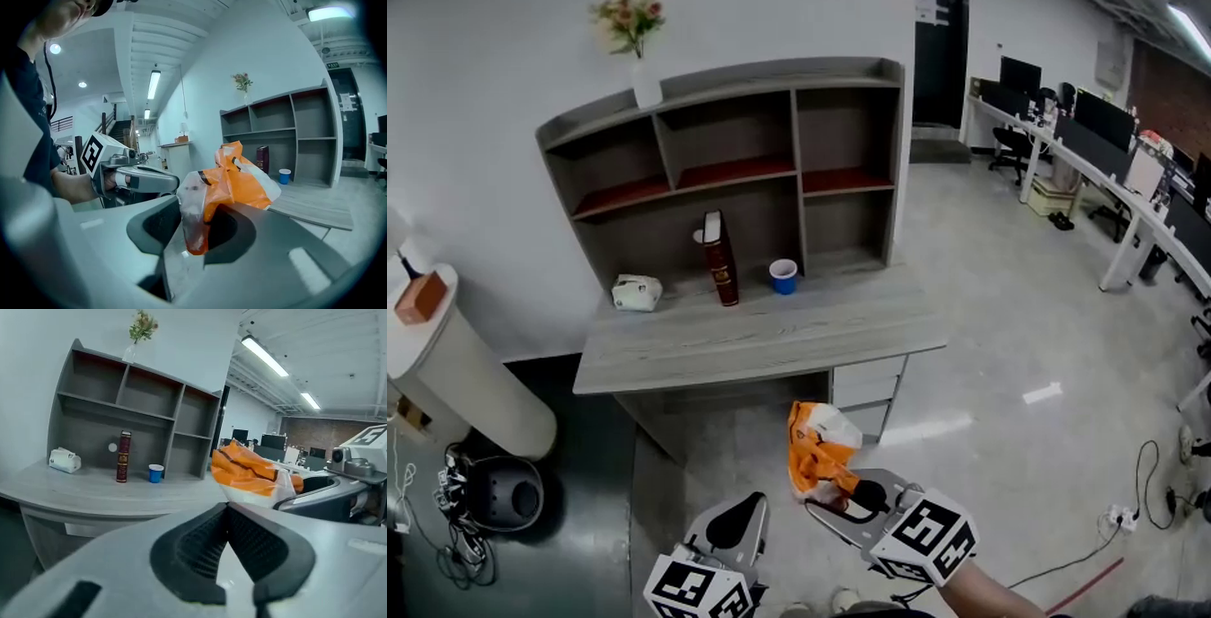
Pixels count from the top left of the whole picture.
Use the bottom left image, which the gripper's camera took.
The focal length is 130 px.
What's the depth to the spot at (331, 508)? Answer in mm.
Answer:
It's about 80 millimetres away.
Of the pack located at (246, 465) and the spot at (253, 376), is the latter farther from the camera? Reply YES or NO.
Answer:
YES
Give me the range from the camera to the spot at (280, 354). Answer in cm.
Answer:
Looks like 168.0 centimetres.
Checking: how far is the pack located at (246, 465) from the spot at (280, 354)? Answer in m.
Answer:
They're about 2.959 metres apart.
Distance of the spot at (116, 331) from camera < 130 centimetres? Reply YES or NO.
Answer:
YES
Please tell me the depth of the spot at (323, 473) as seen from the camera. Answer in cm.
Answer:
Somewhere near 13.8 centimetres.
